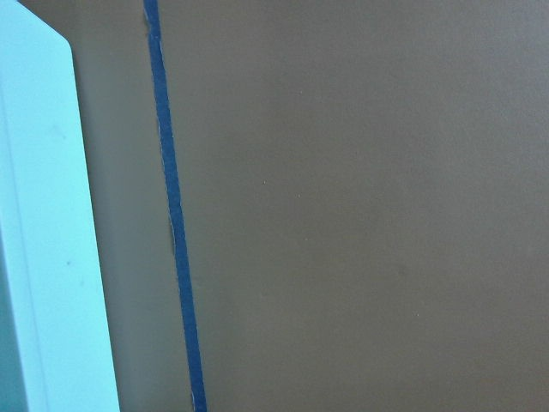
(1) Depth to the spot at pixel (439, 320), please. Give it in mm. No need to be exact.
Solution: 289
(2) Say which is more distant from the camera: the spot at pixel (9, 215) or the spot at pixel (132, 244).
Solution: spot at pixel (132, 244)
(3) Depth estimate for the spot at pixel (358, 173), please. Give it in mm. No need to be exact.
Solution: 285
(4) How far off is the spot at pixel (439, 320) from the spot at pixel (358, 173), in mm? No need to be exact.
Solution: 122
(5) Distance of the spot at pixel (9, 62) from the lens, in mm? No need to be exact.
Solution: 211
